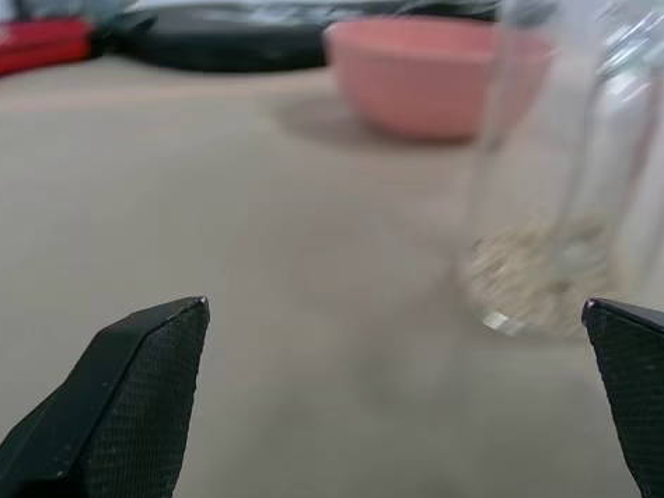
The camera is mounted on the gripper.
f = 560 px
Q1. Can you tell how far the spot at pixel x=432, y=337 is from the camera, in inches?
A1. 6.7

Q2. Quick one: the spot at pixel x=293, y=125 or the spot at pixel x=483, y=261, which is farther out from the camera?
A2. spot at pixel x=293, y=125

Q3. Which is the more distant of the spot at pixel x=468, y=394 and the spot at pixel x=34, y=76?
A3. spot at pixel x=34, y=76

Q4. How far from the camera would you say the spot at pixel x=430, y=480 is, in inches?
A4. 4.7

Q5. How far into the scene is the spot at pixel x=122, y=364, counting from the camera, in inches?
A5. 2.7

